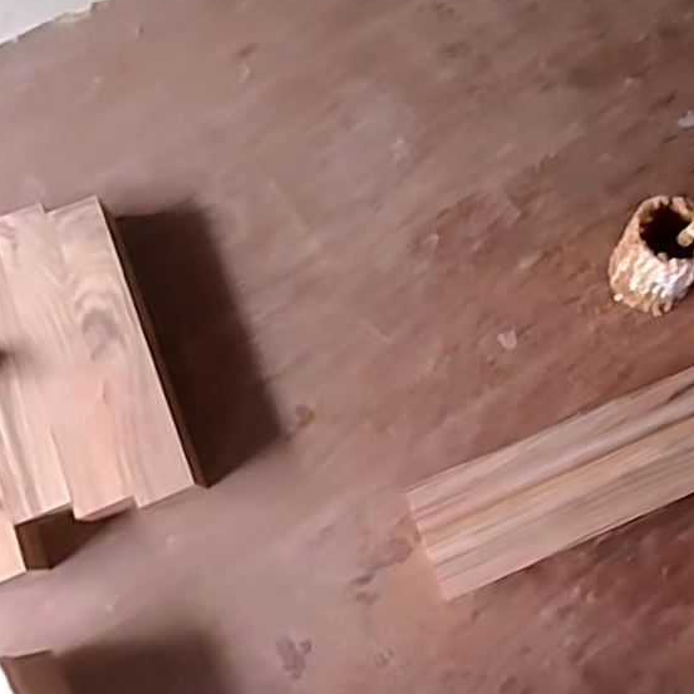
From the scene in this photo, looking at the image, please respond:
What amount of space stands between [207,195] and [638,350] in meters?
0.392

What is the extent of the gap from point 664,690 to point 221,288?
0.467m

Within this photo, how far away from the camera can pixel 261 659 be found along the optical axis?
63.4 centimetres

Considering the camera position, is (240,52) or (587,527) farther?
(240,52)

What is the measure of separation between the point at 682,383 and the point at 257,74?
0.461 meters

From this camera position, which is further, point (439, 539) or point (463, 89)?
point (463, 89)

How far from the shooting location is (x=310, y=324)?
0.702 meters

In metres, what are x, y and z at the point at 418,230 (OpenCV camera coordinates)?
(0.063, -0.102, 0.715)

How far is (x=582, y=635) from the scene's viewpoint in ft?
2.023

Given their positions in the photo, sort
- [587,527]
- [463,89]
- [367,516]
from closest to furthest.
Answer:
[587,527] < [367,516] < [463,89]

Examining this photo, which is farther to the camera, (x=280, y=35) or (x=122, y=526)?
(x=280, y=35)

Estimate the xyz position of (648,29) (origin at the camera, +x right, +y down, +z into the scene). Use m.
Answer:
(0.285, -0.302, 0.740)

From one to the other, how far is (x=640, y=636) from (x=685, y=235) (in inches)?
11.95

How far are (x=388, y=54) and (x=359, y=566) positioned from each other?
1.500ft

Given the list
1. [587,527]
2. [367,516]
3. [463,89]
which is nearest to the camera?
[587,527]

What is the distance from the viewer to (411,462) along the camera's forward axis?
2.183 feet

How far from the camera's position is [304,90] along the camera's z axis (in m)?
0.760

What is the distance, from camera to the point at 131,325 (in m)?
0.676

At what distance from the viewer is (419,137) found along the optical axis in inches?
28.97

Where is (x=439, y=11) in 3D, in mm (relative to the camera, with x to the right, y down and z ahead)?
(88, -321, 769)

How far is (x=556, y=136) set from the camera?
72.3 cm

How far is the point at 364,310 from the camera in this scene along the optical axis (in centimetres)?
70.0

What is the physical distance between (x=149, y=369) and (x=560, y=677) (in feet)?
1.256
